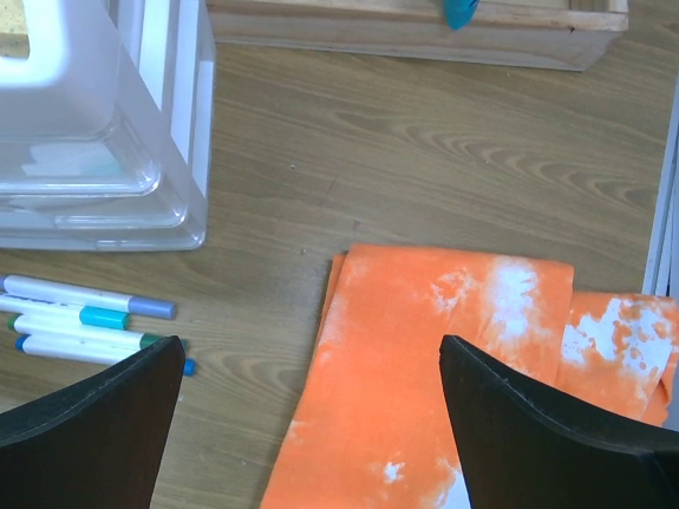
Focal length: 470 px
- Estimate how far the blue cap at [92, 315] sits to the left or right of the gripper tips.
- Left 15.9 cm.
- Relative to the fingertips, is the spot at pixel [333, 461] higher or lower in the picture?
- Lower.
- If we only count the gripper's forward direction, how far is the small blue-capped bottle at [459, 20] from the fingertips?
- About 27.2 cm.
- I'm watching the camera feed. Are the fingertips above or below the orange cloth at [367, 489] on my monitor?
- Above.
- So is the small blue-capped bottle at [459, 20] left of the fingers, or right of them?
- Right.
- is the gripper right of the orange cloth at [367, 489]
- No.
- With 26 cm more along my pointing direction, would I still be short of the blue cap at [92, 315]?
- No.
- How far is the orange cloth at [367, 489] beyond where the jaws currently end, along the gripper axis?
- About 1.7 cm.
